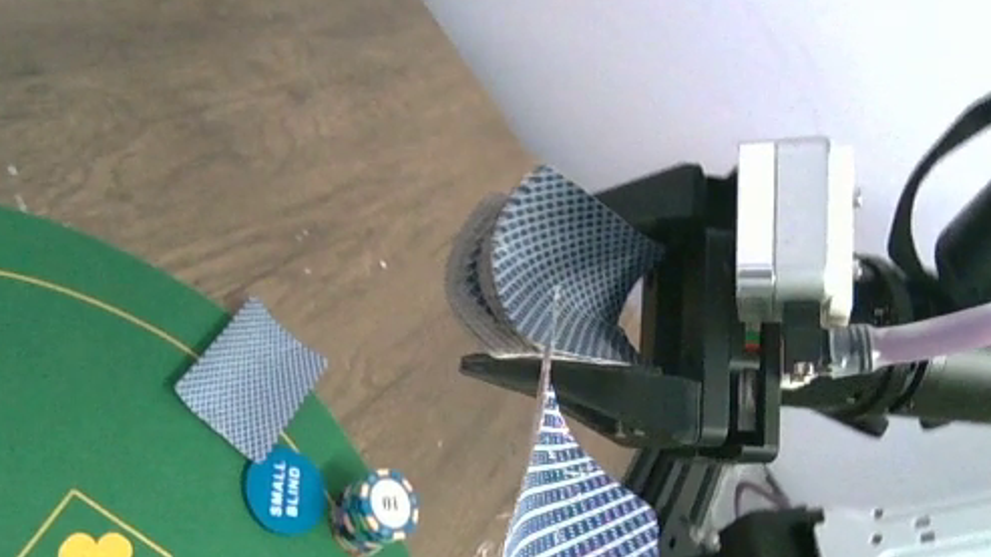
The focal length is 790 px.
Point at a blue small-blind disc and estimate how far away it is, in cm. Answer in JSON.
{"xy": [282, 489], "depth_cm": 42.5}
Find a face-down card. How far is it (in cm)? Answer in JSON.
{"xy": [248, 379], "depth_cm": 44.0}
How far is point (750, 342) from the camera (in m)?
0.254
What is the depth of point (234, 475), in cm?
41.3
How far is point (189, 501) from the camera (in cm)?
39.0
